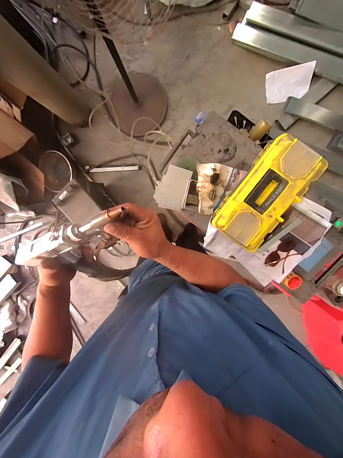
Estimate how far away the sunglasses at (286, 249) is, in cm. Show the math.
Opposite edges: (293, 238), (266, 266)
Actual size ≈ 15.4 cm
Size in pixels = √((293 - 266)² + (266 - 238)²) = 39 px
Focal length ≈ 160 px
Depth = focal length · actual size / size in pixels = 160 · 15.4 / 39 = 63.2 cm
